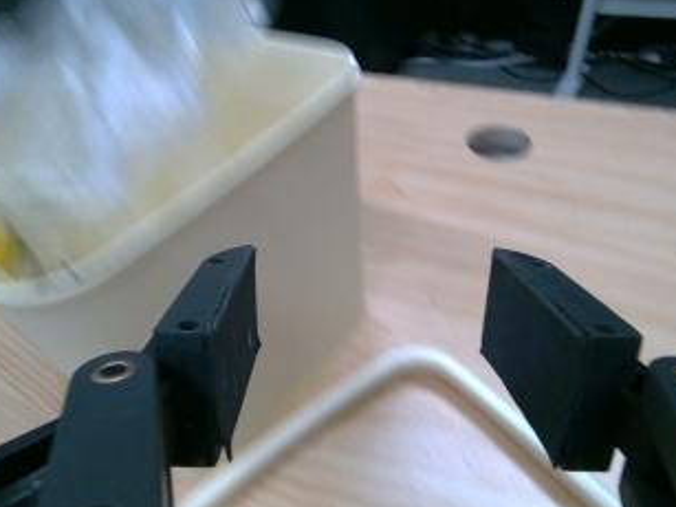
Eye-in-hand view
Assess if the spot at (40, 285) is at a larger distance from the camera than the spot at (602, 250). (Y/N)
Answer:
N
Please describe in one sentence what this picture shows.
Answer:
The picture shows black gripper fingers above a light wooden surface, with a cream-coloured container holding translucent, plastic-like material on the left and a pale, bent strip in the foreground.
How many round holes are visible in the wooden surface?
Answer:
One round hole
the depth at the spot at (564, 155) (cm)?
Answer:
around 36.6 cm
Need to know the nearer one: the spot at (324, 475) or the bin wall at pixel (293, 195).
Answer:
the bin wall at pixel (293, 195)
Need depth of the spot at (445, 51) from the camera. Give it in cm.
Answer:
around 200.2 cm
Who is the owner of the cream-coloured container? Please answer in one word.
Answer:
Unknown
